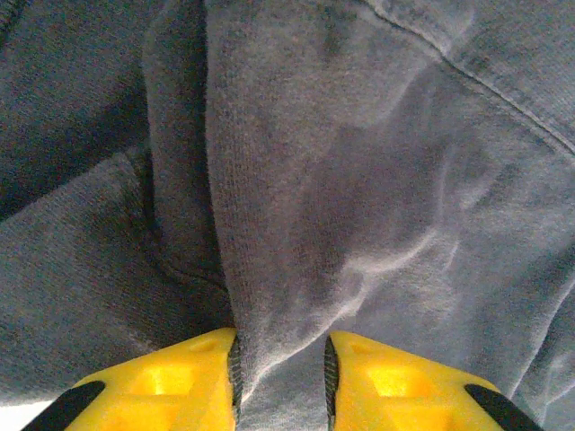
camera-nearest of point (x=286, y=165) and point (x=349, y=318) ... point (x=286, y=165)
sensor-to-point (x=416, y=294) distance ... 12.7 cm
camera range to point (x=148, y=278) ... 8.9 cm
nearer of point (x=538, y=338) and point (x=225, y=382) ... point (x=225, y=382)
